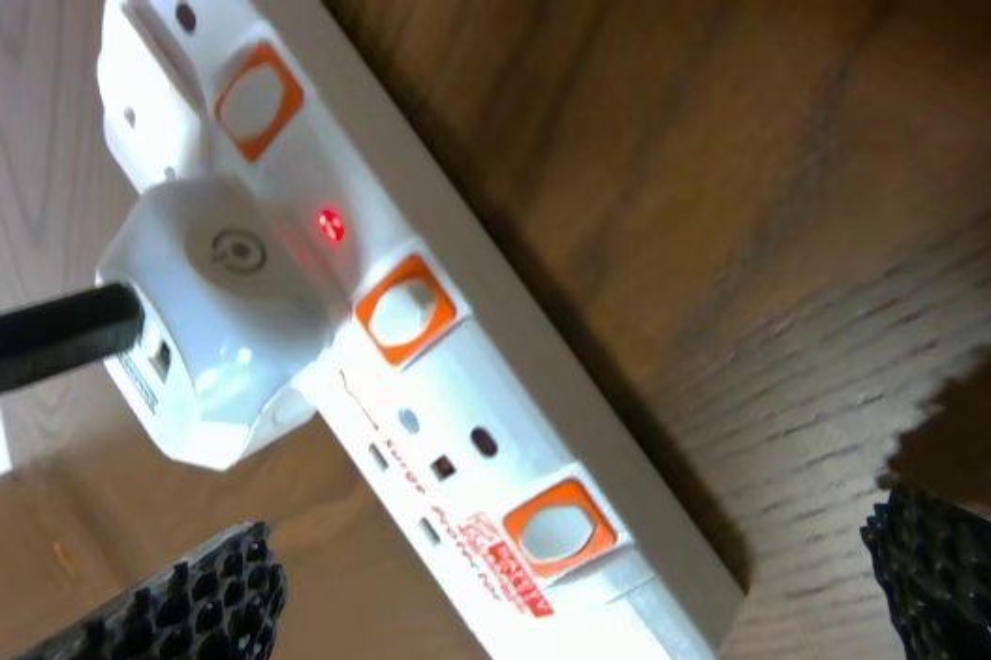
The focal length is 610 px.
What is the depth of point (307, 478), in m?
0.248
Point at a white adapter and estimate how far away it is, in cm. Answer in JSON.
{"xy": [303, 254], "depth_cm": 12.0}
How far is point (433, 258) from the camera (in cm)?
12.1
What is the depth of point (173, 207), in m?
0.108
